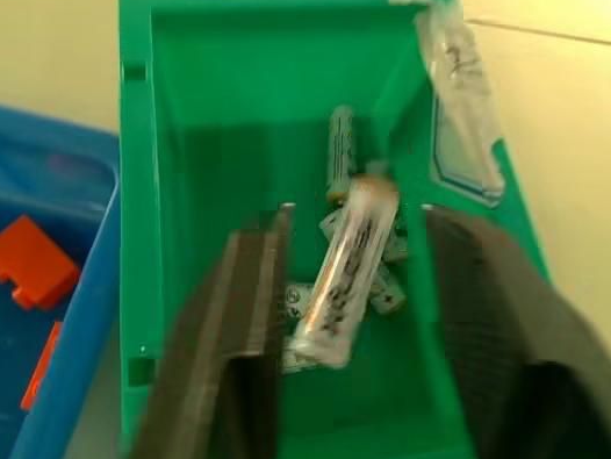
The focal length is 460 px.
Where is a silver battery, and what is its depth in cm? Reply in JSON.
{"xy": [328, 325], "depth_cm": 18.4}
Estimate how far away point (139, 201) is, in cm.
13.8
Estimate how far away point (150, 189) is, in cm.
14.0
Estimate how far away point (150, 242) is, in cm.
13.4
